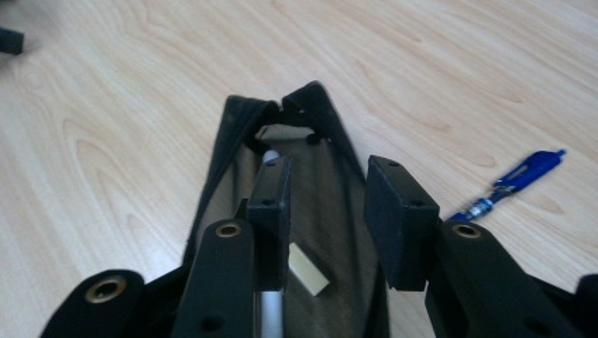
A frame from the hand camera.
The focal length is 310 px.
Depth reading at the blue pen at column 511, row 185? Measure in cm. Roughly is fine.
The range from the camera to the blue pen at column 511, row 185 is 21 centimetres.

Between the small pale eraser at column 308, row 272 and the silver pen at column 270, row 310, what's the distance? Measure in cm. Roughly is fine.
distance from the small pale eraser at column 308, row 272 to the silver pen at column 270, row 310 is roughly 3 centimetres

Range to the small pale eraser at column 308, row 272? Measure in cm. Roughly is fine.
In this image, the depth of the small pale eraser at column 308, row 272 is roughly 20 centimetres.

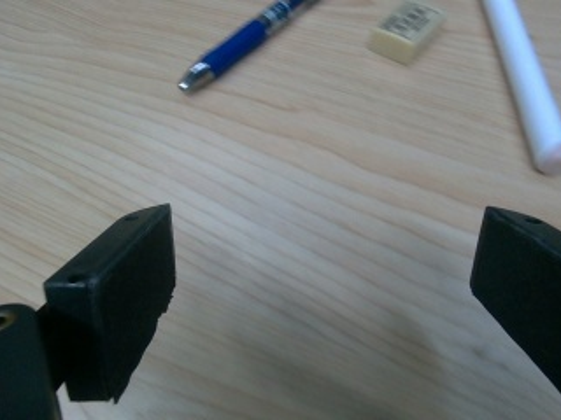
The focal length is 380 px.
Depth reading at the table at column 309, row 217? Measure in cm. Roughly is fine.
The range from the camera to the table at column 309, row 217 is 14 centimetres.

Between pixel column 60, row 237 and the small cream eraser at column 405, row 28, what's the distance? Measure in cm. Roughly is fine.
distance from pixel column 60, row 237 to the small cream eraser at column 405, row 28 is roughly 17 centimetres

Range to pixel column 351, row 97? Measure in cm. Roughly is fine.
In this image, the depth of pixel column 351, row 97 is roughly 17 centimetres.

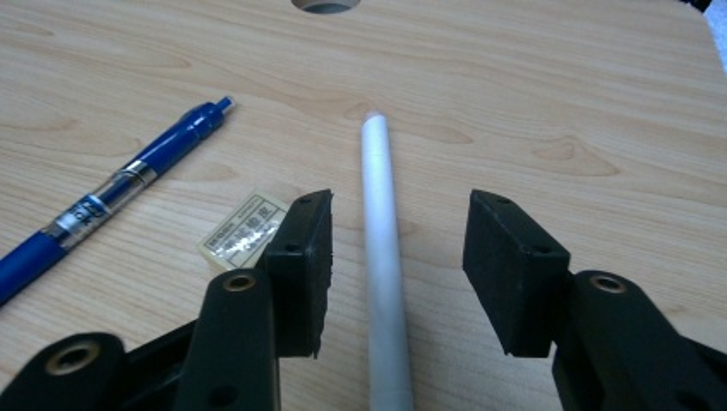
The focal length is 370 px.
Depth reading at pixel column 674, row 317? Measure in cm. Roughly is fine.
The range from the camera to pixel column 674, row 317 is 13 centimetres.

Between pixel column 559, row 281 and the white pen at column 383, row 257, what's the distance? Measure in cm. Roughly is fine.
distance from pixel column 559, row 281 to the white pen at column 383, row 257 is roughly 7 centimetres

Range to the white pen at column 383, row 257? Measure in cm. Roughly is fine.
In this image, the depth of the white pen at column 383, row 257 is roughly 13 centimetres.

